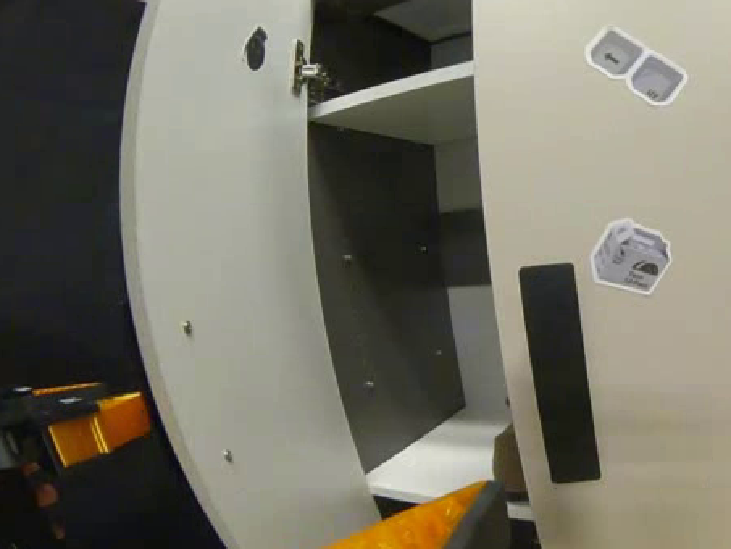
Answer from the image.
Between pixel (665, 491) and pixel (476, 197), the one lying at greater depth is pixel (476, 197).
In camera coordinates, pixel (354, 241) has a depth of 58.4 cm.
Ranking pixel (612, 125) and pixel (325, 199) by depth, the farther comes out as pixel (325, 199).
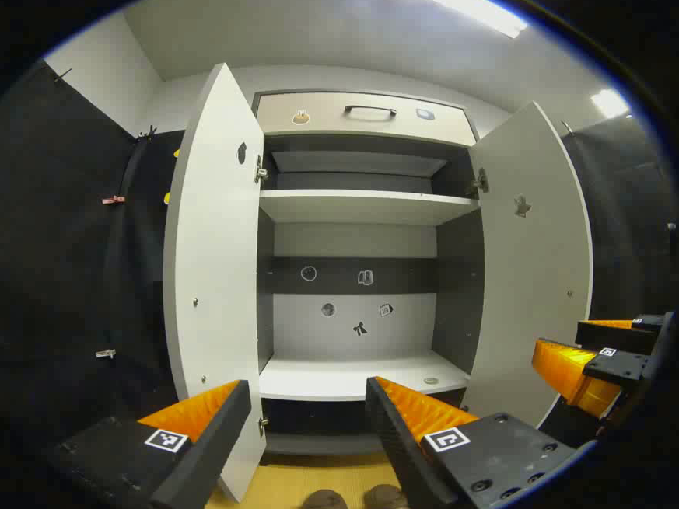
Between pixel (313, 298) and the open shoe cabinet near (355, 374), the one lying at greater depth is pixel (313, 298).
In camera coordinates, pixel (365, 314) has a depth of 71.4 cm.
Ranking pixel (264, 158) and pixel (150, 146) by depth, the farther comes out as pixel (150, 146).
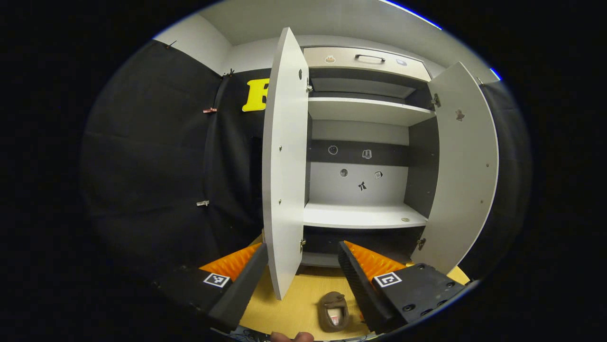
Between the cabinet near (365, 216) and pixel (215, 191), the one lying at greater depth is pixel (215, 191).
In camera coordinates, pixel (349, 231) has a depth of 69.3 cm.
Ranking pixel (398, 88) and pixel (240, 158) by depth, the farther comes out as pixel (240, 158).
